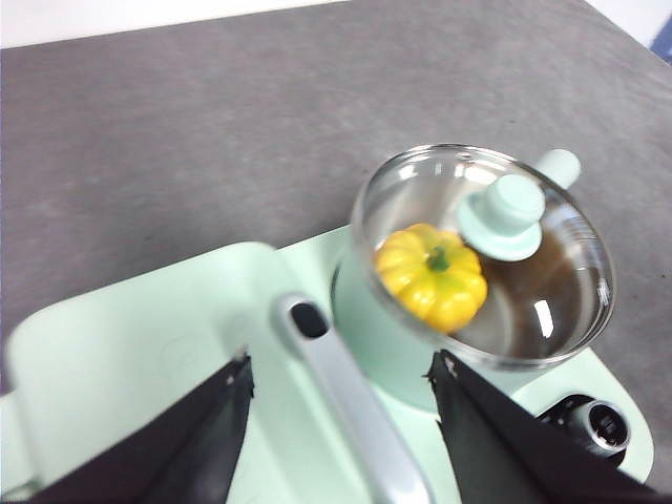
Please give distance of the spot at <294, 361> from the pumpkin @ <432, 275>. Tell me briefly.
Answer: Roughly 10.7 cm.
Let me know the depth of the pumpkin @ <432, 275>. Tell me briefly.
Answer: Around 31.5 cm.
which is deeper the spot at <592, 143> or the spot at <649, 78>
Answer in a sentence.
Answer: The spot at <649, 78> is the more distant one.
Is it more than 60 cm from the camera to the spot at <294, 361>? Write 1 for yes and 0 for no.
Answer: 0
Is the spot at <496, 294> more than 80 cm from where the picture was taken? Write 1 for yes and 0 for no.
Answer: 0
